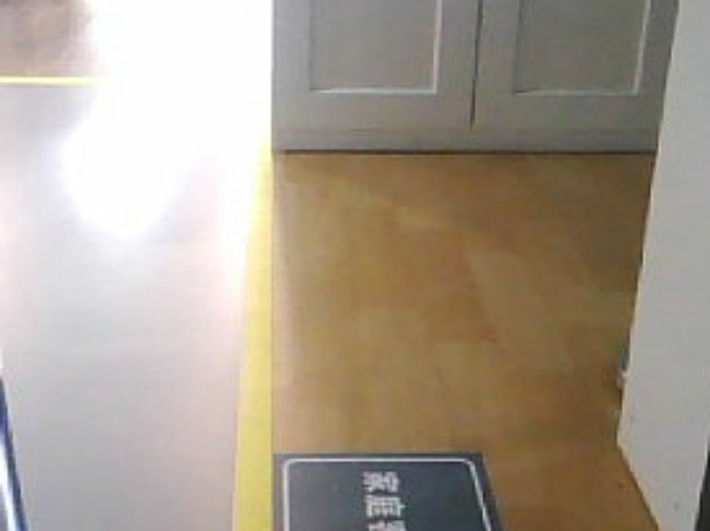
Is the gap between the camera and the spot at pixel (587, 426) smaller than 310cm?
Yes.
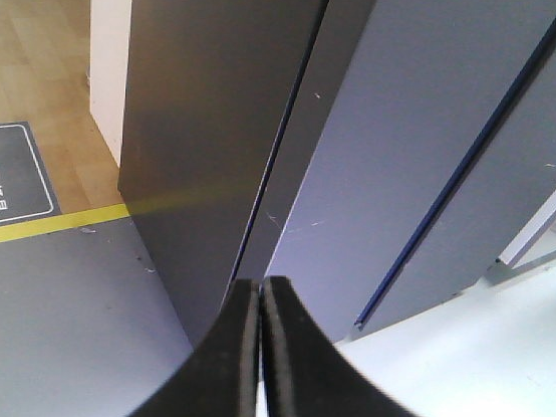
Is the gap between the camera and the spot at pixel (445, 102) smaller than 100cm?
Yes.
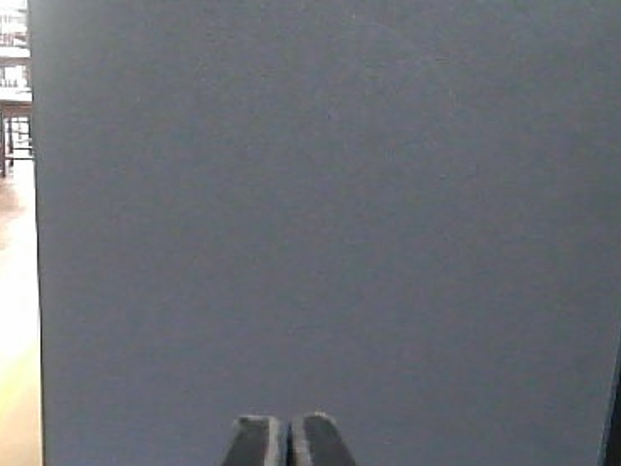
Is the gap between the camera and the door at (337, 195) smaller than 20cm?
No.
